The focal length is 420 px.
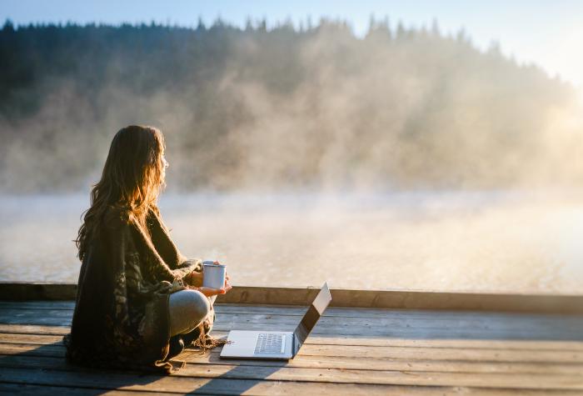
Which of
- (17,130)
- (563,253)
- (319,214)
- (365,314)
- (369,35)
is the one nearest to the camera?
(365,314)

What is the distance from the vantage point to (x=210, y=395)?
55.5 inches

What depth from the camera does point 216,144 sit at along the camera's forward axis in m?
37.3

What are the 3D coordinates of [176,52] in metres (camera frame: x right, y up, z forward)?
(-12.12, 15.31, 43.88)

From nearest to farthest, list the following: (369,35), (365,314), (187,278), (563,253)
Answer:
1. (187,278)
2. (365,314)
3. (563,253)
4. (369,35)

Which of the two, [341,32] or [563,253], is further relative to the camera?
[341,32]

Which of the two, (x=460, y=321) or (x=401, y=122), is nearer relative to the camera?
(x=460, y=321)

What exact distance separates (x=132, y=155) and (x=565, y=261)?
10474 mm

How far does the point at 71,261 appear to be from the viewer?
27.6ft

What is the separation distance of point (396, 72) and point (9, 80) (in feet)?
126

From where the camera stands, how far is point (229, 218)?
1809 centimetres

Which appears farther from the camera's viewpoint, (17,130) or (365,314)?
(17,130)

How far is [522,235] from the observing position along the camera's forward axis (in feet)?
47.2

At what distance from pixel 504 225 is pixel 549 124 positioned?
30.8m

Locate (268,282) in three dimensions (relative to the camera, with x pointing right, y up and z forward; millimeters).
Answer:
(-373, -1370, 6801)

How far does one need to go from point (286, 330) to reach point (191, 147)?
35.9 m

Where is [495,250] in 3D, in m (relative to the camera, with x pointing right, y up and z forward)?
(5.48, -1.41, 11.24)

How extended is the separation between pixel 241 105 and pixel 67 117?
16.2m

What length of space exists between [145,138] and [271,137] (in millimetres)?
41495

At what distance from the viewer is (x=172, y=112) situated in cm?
3944

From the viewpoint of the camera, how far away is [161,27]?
149 feet

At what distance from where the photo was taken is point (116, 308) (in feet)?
4.99

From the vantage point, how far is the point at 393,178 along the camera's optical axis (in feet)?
123
